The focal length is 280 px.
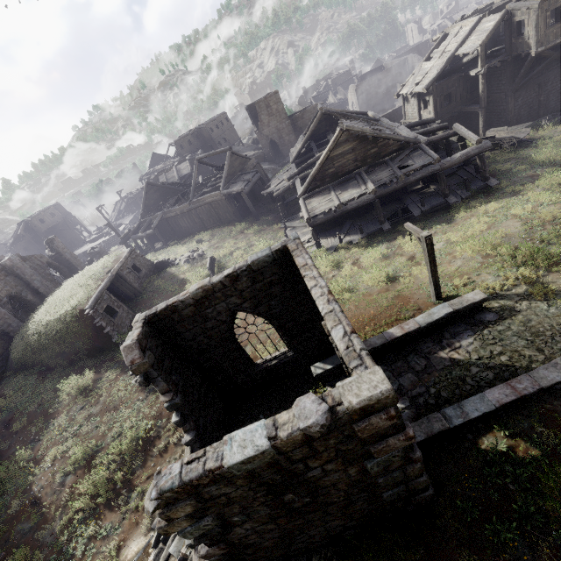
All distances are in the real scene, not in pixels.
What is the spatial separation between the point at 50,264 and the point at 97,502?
2340 cm

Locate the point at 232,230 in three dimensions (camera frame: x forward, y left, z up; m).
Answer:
(28.42, 4.84, 5.11)

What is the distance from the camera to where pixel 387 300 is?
13383 millimetres

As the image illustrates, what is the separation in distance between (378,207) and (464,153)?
5622 millimetres

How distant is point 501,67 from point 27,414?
133 feet

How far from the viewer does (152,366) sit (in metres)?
8.20

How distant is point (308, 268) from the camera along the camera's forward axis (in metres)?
7.14

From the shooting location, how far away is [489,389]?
24.5 feet

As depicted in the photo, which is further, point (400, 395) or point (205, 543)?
point (400, 395)

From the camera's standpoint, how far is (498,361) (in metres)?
8.34

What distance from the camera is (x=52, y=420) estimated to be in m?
13.8

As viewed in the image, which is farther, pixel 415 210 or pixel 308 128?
pixel 308 128

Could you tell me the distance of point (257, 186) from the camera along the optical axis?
33625 mm

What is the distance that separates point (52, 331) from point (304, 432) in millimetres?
18992

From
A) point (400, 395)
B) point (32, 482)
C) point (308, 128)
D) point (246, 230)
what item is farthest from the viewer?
point (308, 128)

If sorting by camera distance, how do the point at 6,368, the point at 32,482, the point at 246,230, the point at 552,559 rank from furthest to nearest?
the point at 246,230
the point at 6,368
the point at 32,482
the point at 552,559

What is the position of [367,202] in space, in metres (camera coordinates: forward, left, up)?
(18.19, -5.66, 5.09)

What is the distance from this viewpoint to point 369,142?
18.4m

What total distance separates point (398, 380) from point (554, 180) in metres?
15.1

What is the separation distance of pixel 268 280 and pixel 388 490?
20.1ft

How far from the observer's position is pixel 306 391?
10891mm

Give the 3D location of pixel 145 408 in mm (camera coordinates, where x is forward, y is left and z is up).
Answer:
(13008, 6280, -5914)

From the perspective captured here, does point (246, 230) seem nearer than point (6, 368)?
No
